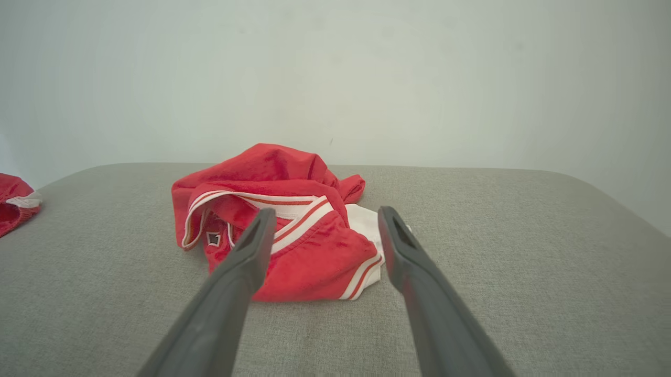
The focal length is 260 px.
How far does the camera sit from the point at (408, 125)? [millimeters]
It's about 613 mm away.

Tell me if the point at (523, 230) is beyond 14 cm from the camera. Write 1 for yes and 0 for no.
1

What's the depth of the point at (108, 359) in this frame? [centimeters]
Its depth is about 19.8 cm.

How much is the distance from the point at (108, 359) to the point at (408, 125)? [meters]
roughly 0.635 m

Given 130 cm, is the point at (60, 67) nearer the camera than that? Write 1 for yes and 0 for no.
1

